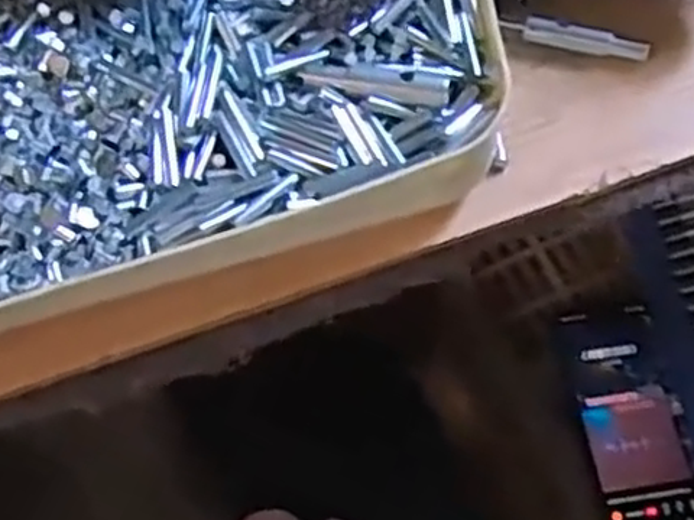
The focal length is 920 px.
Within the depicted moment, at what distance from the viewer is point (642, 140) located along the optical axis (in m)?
0.352

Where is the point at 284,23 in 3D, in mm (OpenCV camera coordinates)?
(-23, -87, 335)

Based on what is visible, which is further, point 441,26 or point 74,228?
point 441,26

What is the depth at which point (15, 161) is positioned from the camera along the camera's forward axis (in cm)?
31.1

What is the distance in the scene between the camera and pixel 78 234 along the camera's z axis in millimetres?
301

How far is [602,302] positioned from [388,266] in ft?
1.153

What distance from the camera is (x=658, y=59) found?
0.369m

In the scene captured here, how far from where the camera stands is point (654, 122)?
0.353m

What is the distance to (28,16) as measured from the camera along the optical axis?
1.108ft

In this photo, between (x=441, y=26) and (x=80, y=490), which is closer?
(x=441, y=26)

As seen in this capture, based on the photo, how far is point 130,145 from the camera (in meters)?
0.315

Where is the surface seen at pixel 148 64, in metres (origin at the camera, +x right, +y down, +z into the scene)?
(-0.070, -0.069, 0.325)

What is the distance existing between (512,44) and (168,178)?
15.8 cm

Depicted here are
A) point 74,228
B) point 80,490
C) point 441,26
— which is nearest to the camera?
point 74,228

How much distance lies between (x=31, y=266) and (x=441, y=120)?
0.472ft

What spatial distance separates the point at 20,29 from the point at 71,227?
0.283 feet

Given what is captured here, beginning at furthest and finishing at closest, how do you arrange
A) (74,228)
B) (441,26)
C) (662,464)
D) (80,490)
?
(80,490) → (662,464) → (441,26) → (74,228)

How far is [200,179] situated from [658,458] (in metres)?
0.433

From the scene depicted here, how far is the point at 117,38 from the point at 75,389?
12.7 cm

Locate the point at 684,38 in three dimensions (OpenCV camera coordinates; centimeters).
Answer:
(14.0, -9.2, 37.5)

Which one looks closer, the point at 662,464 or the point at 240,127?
the point at 240,127

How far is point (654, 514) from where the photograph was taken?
0.593 meters

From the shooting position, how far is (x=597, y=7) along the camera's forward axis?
0.390 meters
